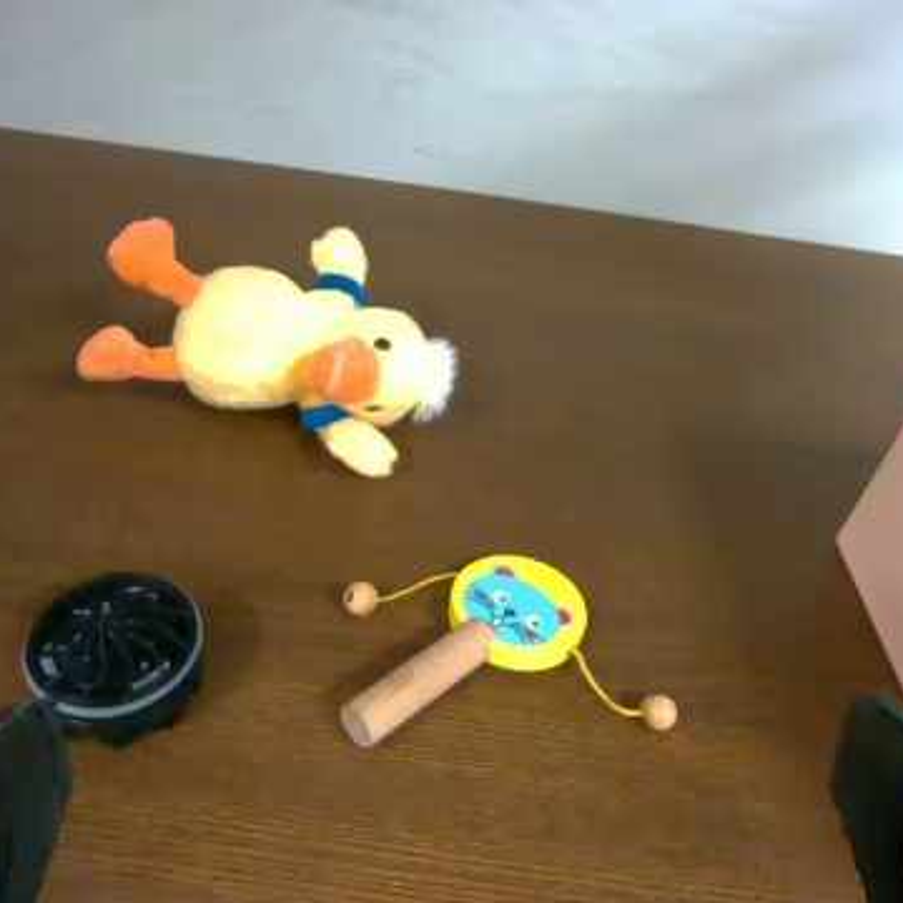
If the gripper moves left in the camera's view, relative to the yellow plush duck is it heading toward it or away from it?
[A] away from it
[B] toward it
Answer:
B
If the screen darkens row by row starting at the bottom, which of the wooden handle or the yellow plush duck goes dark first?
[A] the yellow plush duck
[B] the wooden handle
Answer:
B
